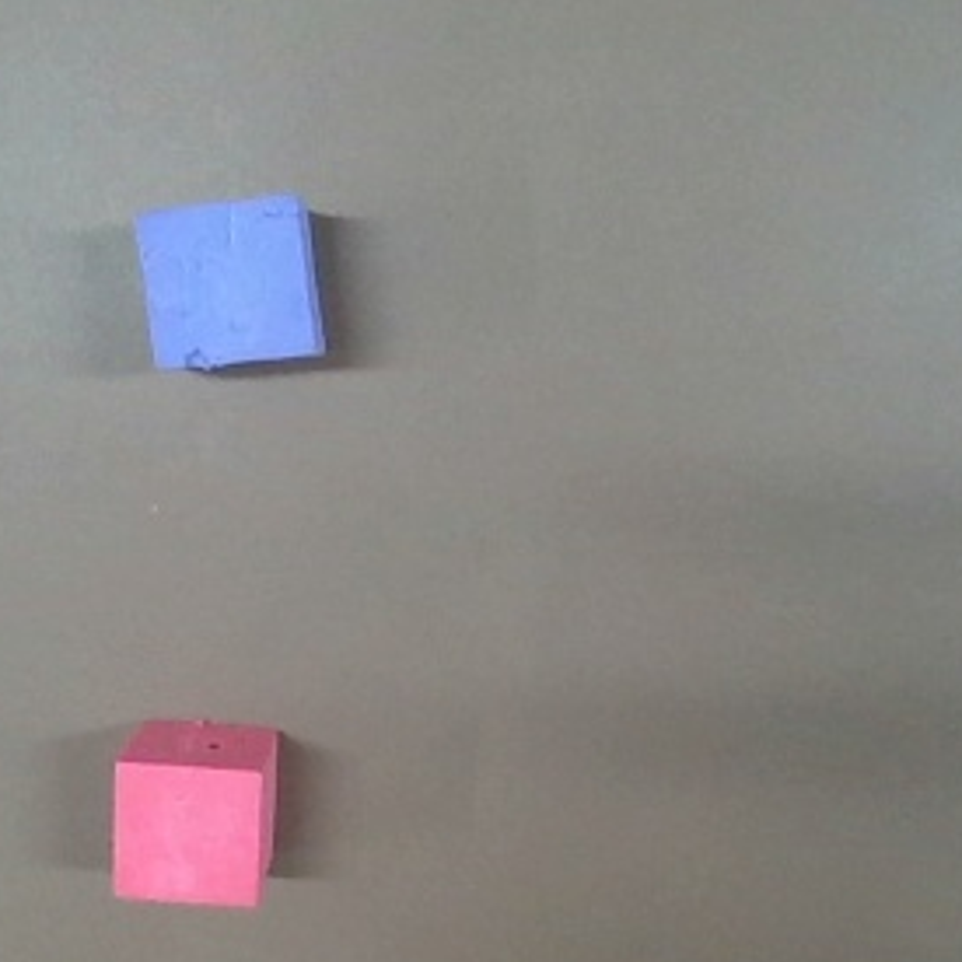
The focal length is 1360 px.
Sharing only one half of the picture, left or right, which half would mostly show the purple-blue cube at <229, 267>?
Left

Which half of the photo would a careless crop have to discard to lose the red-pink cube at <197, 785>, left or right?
Left

